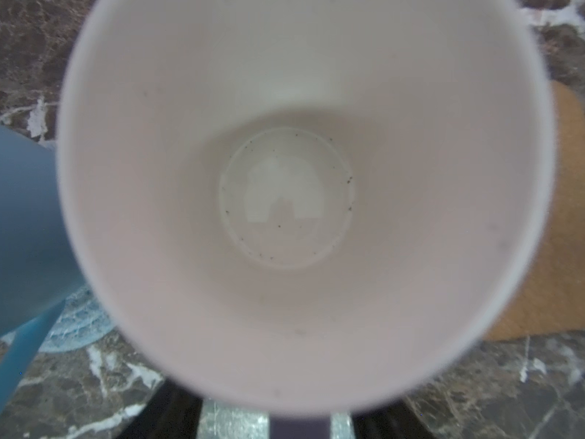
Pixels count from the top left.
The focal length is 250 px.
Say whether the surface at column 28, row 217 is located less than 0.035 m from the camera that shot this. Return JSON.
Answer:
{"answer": false}
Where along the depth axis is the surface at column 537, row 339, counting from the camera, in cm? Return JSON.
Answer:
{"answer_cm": 14.2}
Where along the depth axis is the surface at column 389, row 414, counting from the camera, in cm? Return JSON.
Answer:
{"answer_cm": 6.5}
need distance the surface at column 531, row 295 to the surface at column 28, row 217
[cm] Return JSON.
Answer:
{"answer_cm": 21.6}
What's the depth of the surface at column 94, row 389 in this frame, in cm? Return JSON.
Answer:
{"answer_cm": 12.9}
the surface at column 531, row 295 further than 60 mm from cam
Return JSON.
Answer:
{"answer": true}
